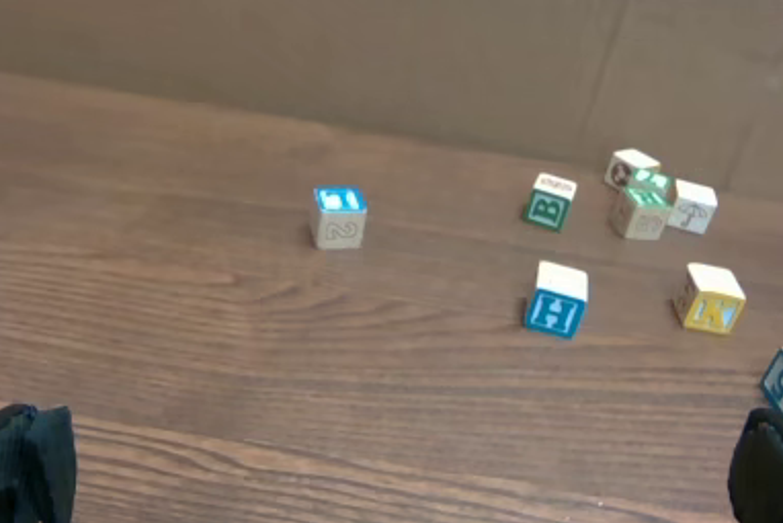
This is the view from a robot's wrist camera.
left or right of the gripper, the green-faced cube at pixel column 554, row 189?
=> Right, no doubt.
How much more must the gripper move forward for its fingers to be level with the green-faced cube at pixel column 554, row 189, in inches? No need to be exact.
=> I'd say 15 inches.
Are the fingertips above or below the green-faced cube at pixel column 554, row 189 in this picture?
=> The fingertips appear below the green-faced cube at pixel column 554, row 189 in the picture.
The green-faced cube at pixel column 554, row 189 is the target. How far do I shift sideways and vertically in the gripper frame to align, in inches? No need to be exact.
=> It's 5 inches to the right and 5 inches down.
